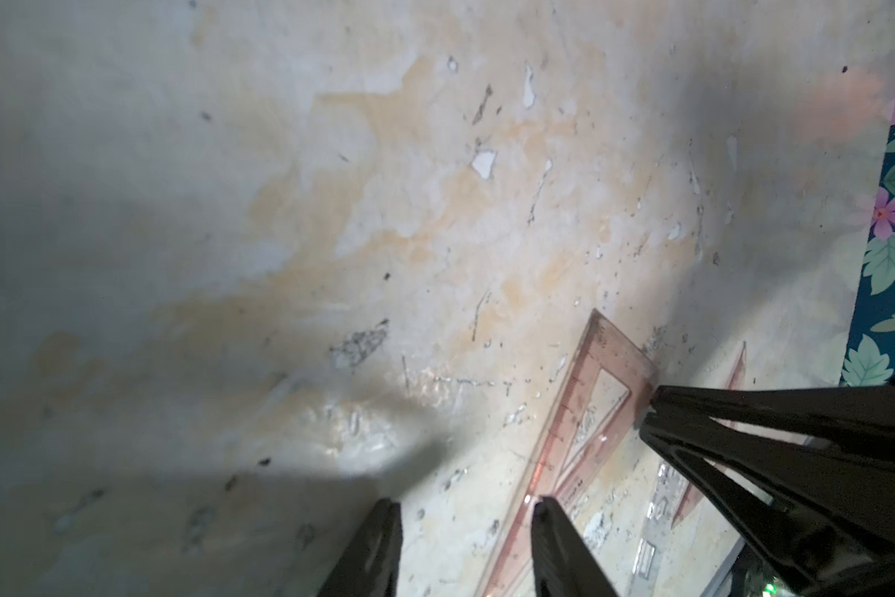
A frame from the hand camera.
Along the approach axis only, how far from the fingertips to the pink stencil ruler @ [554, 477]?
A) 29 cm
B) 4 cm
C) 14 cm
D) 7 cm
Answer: B
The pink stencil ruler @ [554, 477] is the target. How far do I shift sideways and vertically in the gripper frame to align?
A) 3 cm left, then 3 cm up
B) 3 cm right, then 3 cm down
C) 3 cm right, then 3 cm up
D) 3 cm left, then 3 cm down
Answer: B
